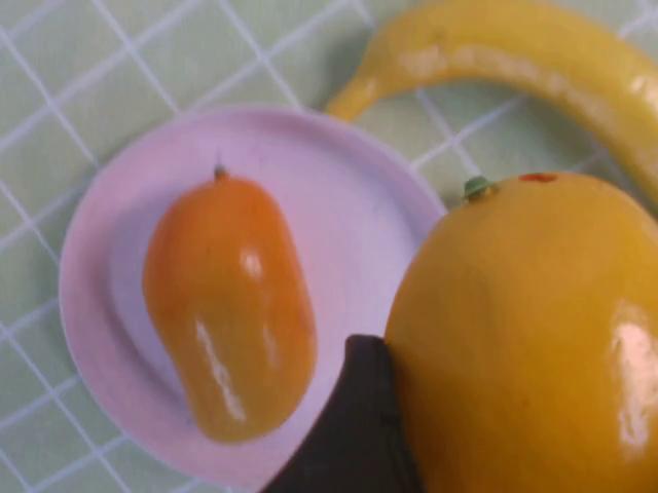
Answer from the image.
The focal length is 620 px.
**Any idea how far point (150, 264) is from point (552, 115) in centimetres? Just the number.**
17.2

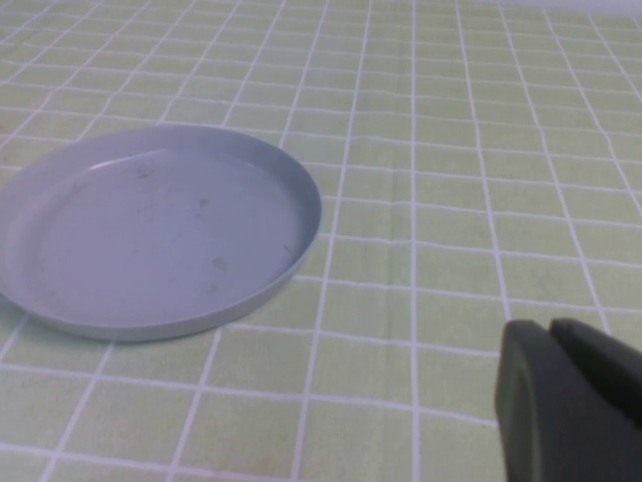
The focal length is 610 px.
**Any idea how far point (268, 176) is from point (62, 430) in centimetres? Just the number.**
20.0

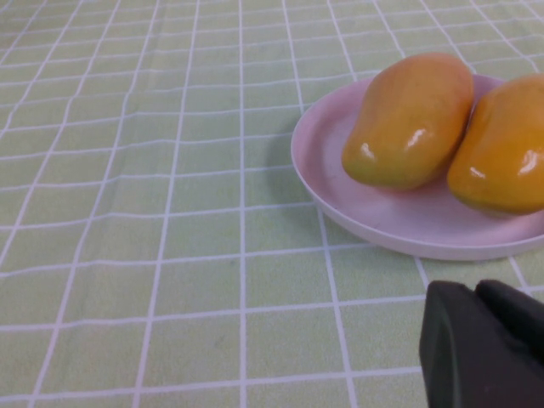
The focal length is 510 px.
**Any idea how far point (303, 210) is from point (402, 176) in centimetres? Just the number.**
6.2

